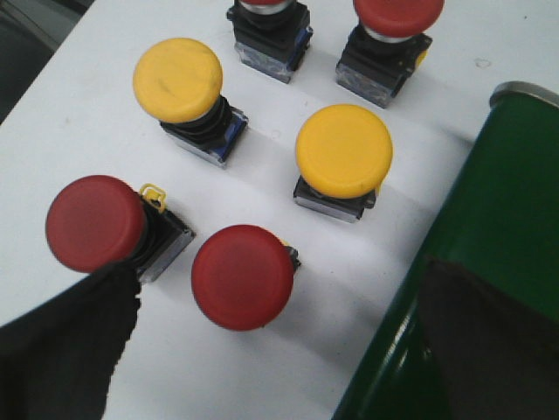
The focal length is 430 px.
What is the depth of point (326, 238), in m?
0.234
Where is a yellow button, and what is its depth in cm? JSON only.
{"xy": [177, 74], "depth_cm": 17.9}
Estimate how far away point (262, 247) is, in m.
0.160
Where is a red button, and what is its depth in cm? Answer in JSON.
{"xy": [243, 267], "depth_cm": 15.9}
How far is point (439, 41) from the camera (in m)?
0.257
